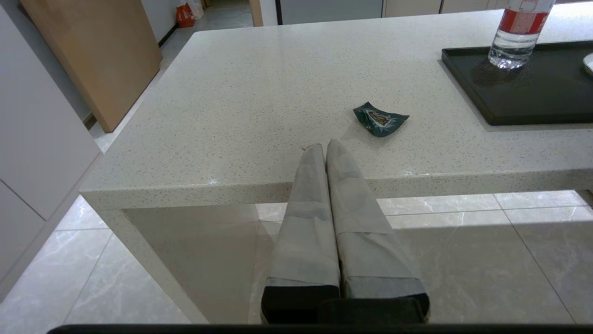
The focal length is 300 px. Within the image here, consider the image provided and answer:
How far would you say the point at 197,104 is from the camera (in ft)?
1.752

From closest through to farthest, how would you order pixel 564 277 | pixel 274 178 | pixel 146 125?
1. pixel 274 178
2. pixel 146 125
3. pixel 564 277

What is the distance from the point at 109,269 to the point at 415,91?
4.694ft

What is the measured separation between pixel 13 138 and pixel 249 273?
1199 mm

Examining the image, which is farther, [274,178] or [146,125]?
[146,125]

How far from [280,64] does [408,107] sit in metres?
0.288

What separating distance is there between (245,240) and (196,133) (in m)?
0.732

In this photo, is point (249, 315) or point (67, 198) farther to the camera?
point (67, 198)

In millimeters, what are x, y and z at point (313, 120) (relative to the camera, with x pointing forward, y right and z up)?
(476, 25, 80)

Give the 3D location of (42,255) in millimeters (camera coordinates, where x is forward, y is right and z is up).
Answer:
(1397, -1197, -397)

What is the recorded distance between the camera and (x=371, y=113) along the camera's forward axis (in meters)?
0.464

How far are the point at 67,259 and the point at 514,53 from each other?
1783 millimetres

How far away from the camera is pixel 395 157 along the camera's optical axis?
0.401 m

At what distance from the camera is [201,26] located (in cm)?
379.3

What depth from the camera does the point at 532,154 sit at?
387 millimetres

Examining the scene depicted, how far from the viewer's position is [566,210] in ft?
4.232

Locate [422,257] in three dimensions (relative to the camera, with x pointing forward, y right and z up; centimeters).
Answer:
(120.6, 50.3, -34.8)

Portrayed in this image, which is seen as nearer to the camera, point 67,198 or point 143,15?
point 67,198

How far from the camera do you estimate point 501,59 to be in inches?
21.40

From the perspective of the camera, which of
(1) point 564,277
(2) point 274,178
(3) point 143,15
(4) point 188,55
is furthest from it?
(3) point 143,15

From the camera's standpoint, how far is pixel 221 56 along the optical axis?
2.254 feet

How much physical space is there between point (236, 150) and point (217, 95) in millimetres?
173

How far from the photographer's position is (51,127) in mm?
1500
